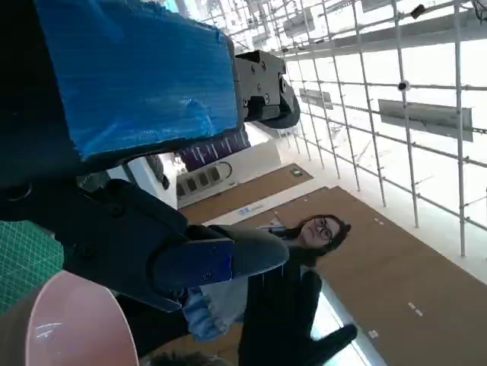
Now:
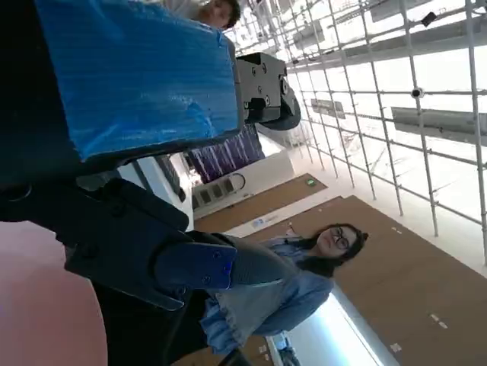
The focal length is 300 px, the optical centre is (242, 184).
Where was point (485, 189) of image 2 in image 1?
[464, 182]
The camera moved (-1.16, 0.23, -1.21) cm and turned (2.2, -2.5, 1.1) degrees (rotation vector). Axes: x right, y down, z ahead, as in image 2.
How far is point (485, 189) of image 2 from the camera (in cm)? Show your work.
In image 1: (464, 182)
Lens distortion: small
With the camera's turn undone = (464, 182) rotated by (-2.2, 2.5, -1.1) degrees = (485, 189)
Shift in x = 485 - 485 = 0 px, too small to triangulate
Estimated depth ≈ 273.2 cm
